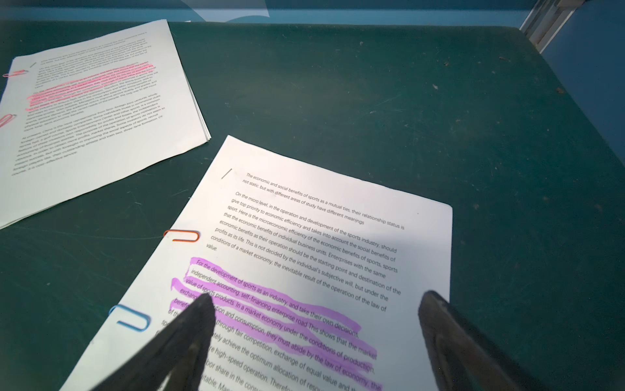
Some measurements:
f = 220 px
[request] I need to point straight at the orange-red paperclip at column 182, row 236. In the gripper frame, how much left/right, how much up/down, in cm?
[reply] Left 10.8 cm / down 2.8 cm.
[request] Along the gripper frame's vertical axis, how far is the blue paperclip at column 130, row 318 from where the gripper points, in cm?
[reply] Down 5.7 cm.
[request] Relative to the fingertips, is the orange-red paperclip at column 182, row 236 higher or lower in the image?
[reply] Higher.
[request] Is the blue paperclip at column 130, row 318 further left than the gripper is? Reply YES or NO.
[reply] YES.
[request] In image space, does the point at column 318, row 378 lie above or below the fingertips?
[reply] Below.
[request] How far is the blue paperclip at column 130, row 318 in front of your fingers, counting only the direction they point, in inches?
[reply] 1.3 in.
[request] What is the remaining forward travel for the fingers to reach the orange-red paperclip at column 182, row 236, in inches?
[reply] 3.1 in.
